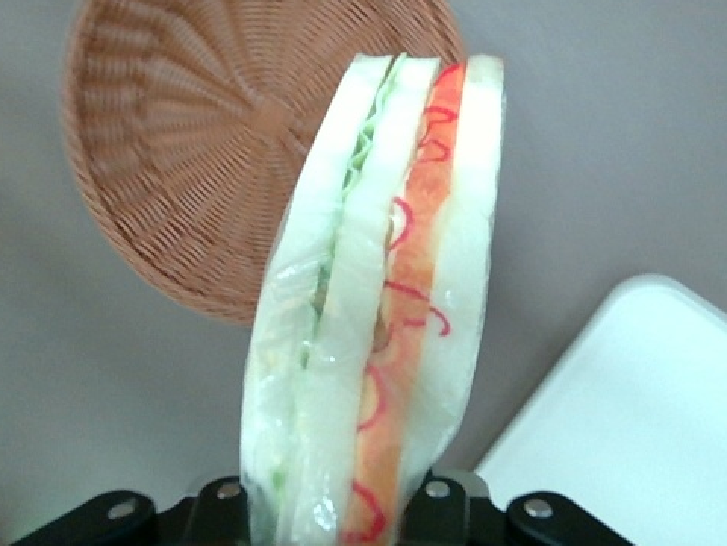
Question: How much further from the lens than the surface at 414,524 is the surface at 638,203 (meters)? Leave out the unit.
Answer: 0.302

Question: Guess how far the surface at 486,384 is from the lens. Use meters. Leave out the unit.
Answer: 0.460

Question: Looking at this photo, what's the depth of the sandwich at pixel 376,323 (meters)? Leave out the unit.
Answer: 0.136

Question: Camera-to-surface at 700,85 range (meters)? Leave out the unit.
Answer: 0.382

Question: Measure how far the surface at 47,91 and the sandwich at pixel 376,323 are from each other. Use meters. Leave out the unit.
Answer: 0.463

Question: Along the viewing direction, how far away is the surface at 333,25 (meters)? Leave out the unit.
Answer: 0.412

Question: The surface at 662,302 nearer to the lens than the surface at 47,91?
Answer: Yes.

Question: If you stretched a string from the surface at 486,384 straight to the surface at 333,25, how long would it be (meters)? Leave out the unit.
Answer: 0.292

